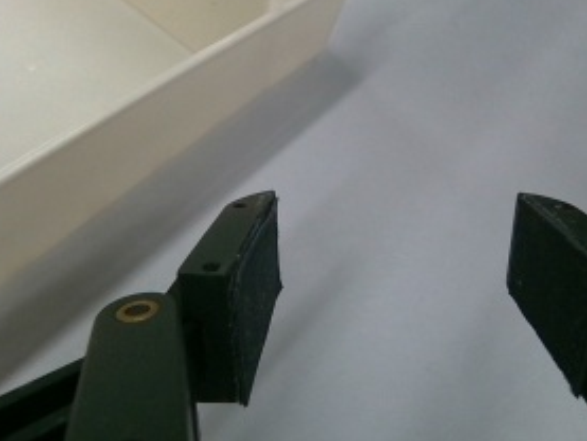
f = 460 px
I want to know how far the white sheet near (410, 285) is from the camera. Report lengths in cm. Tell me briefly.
Roughly 16.6 cm from the viewpoint.
